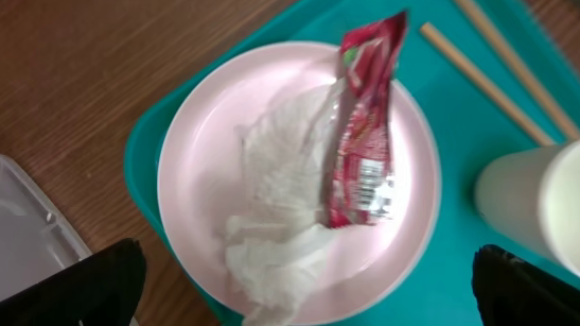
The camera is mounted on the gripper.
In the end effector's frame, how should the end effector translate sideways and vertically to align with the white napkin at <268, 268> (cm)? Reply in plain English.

The alignment correction needed for the white napkin at <268, 268> in the gripper's own frame is 3 cm to the left and 10 cm down.

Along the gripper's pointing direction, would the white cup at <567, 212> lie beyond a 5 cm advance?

Yes

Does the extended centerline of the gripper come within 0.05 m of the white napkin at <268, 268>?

No

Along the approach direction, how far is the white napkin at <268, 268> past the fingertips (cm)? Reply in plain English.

The fingertips would draw level with the white napkin at <268, 268> after a forward move of 9 cm.

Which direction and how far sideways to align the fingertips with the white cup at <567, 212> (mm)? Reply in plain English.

The lateral move that lines the hand up with the white cup at <567, 212> is 135 mm to the right.

